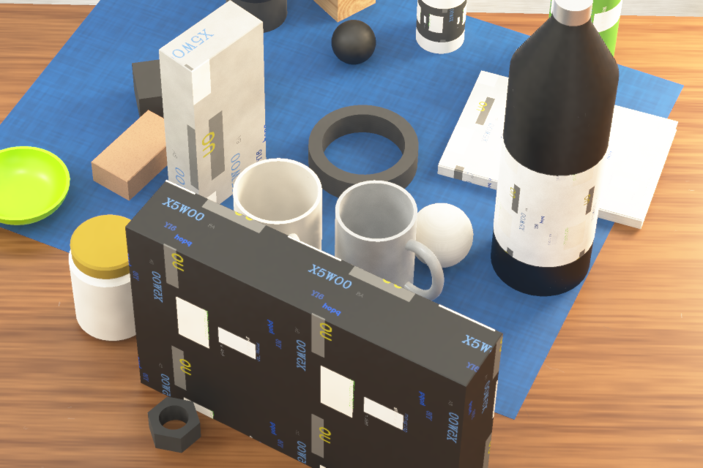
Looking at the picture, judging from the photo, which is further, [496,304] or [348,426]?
[496,304]

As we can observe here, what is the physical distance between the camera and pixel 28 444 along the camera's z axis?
1.708m

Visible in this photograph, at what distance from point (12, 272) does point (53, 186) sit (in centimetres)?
10.0

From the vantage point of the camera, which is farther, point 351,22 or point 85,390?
point 351,22

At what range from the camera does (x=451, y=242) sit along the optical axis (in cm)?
180.0

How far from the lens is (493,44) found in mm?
2027

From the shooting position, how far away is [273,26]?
6.670ft

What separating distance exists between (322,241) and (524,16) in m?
0.356

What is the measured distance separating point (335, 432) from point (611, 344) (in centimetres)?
28.3

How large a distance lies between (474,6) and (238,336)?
1.500 m

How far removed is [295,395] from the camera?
5.367ft

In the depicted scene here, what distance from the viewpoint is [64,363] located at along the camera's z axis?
1.764 meters

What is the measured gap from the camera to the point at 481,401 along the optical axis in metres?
1.562

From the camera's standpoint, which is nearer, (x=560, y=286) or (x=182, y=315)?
(x=182, y=315)

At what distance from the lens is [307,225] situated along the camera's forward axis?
175.1 centimetres

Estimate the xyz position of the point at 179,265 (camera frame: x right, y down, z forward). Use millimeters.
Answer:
(-132, 24, 1598)

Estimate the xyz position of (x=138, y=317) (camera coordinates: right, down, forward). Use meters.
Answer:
(-0.172, 0.068, 1.682)
